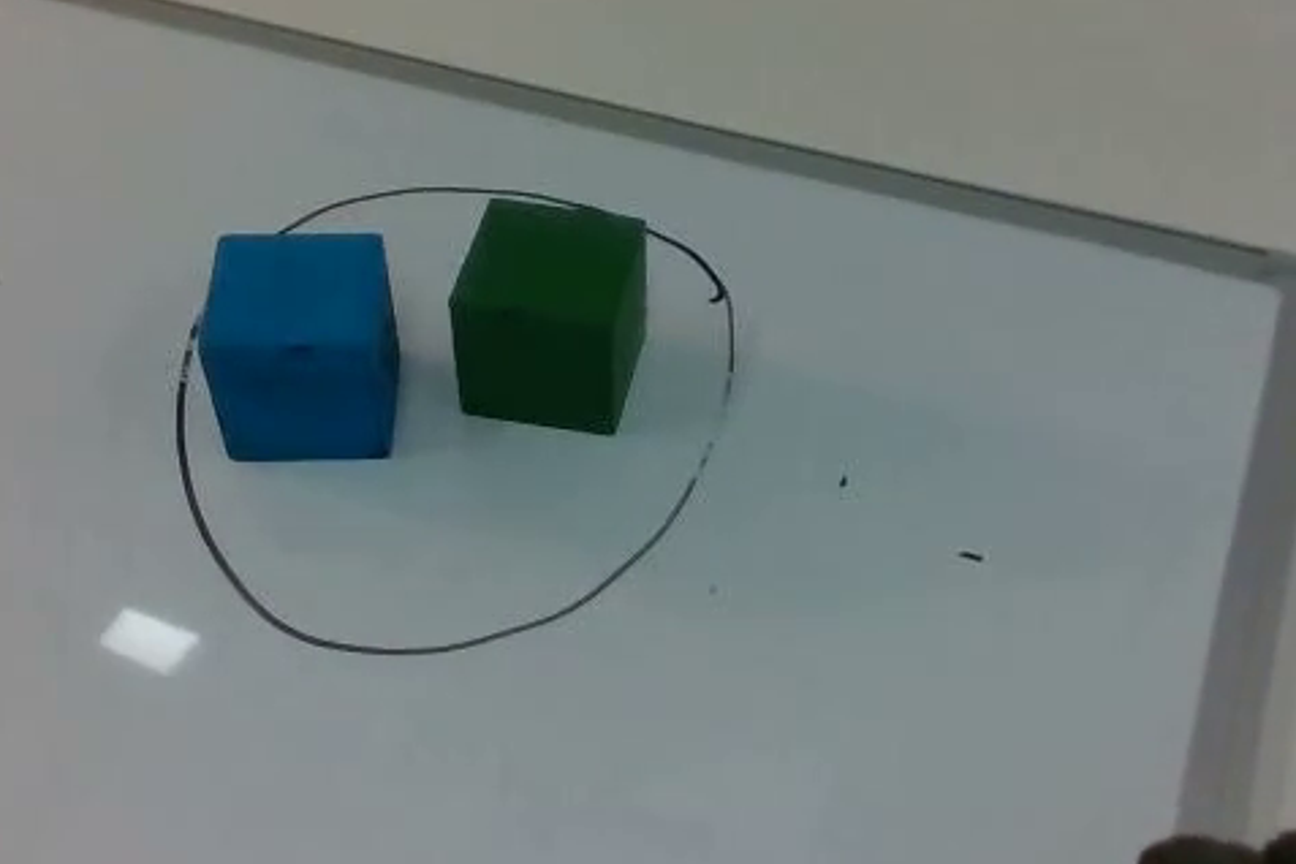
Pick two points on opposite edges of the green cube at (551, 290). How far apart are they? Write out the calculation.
Physical size: about 6.4 cm
Edges: (533, 421), (563, 211)
Size in pixels = sqrt((563 - 533)^2 + (421 - 211)^2) = 212 px
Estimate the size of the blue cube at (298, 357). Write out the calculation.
Physical size: about 6.6 cm
Edges: (298, 235), (298, 457)
Size in pixels = 457 - 235 = 222 px
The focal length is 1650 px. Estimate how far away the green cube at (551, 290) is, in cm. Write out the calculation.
Distance = focal length * physical size / size in pixels = 1650 * 6.4 / 212 = 49.8 cm
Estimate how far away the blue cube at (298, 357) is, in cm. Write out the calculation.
Distance = focal length * physical size / size in pixels = 1650 * 6.6 / 222 = 49.1 cm
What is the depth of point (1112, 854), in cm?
41.3
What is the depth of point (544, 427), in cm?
51.3
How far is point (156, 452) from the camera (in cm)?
51.1
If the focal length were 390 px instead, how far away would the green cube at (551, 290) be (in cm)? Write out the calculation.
Distance = focal length * physical size / size in pixels = 390 * 6.4 / 212 = 11.8 cm
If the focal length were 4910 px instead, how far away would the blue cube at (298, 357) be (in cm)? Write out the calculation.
Distance = focal length * physical size / size in pixels = 4910 * 6.6 / 222 = 146.0 cm
